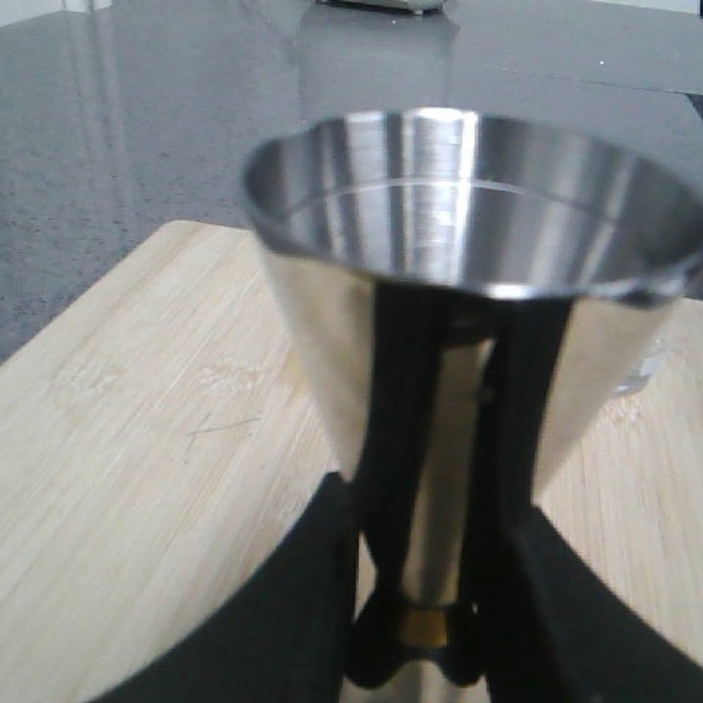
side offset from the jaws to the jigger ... 6 millimetres right
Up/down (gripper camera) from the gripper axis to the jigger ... up
